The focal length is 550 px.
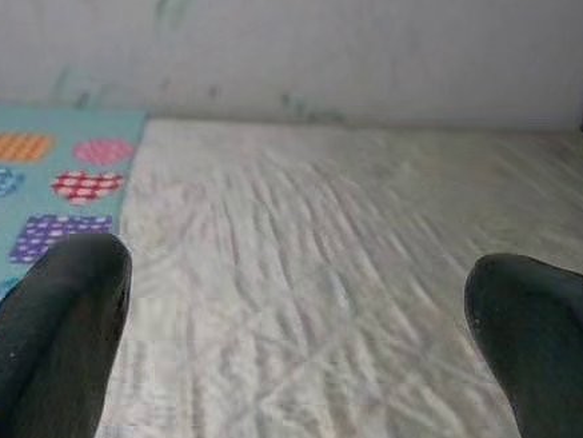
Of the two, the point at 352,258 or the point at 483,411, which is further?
the point at 352,258

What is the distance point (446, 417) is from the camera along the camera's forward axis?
1.808 feet

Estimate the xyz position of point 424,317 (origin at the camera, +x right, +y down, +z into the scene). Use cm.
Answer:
(17.0, 12.6, 69.6)

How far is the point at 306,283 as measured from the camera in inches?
28.72

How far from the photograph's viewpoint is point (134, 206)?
870 millimetres

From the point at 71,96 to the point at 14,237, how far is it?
564 millimetres

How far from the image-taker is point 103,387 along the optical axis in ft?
0.294

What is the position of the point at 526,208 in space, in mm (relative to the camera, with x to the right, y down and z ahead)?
(441, -18, 1037)

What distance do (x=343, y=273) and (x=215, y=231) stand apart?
0.680 feet

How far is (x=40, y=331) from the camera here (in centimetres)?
6.6

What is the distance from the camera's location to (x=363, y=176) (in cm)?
107.8

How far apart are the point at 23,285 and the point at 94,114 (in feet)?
3.964

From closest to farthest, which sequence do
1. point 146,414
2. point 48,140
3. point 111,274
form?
1. point 111,274
2. point 146,414
3. point 48,140

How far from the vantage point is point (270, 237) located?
82.8 cm

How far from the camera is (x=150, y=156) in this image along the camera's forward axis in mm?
1048

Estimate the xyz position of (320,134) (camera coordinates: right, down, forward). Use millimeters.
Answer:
(70, -198, 1285)

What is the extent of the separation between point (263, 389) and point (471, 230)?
524mm

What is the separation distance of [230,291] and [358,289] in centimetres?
17.3

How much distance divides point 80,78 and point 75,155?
0.956 feet

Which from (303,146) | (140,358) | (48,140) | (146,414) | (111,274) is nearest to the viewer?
(111,274)

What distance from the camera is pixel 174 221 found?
2.767 ft

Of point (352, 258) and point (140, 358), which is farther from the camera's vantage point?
point (352, 258)

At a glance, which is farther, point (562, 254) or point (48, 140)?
point (48, 140)
